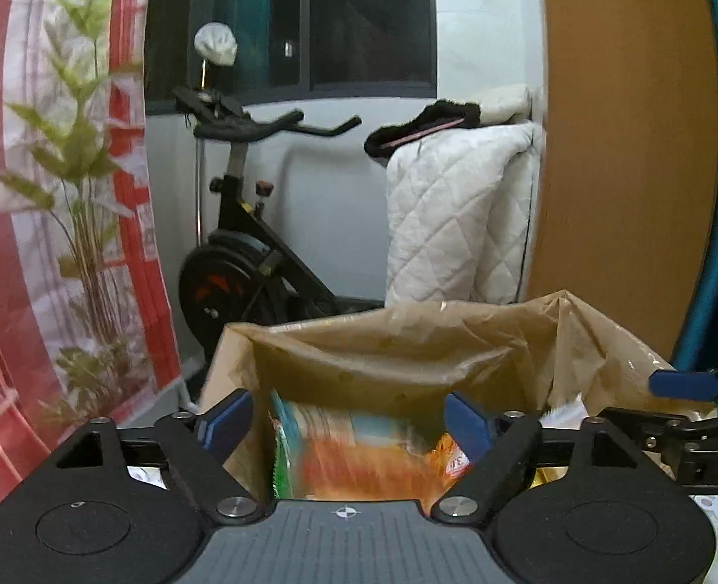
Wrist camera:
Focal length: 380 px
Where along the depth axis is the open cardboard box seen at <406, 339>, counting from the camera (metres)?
about 0.30 metres
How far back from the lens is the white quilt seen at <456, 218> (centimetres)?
about 68 centimetres
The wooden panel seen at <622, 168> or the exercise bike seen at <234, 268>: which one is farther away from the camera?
the exercise bike
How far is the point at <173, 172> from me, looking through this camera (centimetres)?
about 128 centimetres
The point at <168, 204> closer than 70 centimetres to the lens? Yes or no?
no
